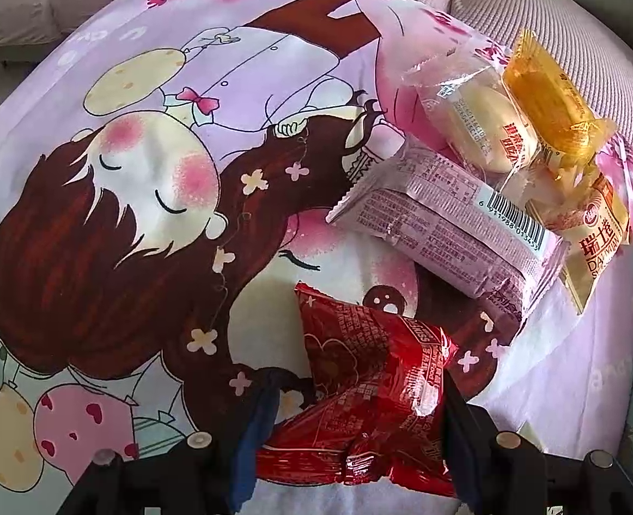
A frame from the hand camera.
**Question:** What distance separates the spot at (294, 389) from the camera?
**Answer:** 12.8 cm.

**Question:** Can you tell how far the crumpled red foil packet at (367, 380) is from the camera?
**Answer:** 8.4 cm.

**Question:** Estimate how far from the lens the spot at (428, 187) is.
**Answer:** 13.0 cm.

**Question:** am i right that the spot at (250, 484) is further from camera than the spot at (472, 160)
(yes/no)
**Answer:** No.

